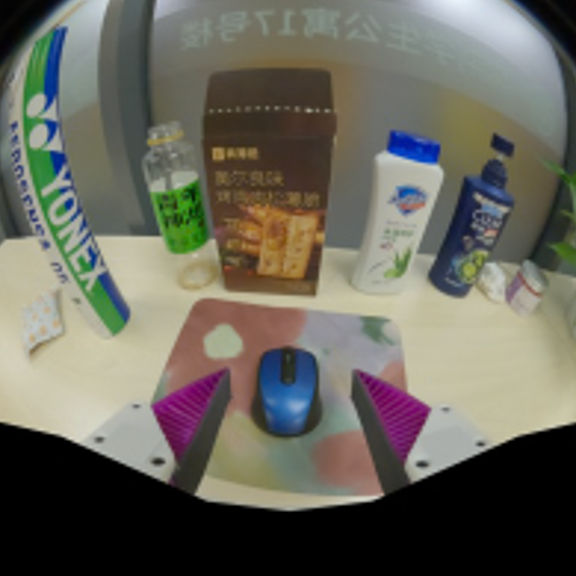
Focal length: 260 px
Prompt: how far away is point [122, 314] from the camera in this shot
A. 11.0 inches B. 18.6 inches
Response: A. 11.0 inches

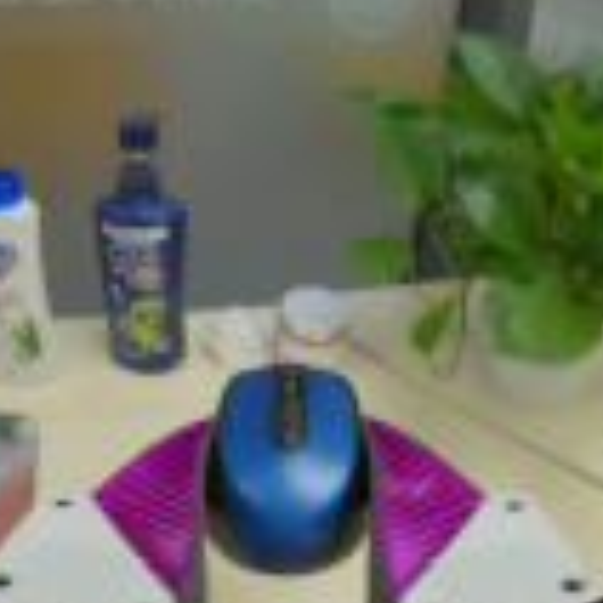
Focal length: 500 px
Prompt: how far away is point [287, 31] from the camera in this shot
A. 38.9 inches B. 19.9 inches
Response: B. 19.9 inches

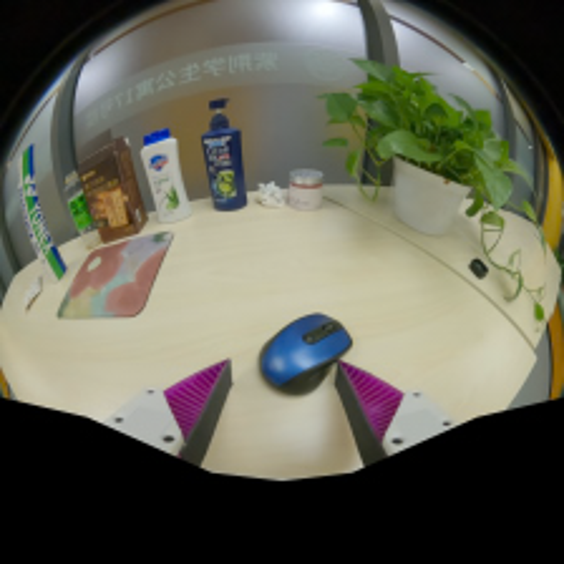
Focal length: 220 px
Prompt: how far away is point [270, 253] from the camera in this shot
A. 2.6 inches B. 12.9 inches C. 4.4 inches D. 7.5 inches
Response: B. 12.9 inches

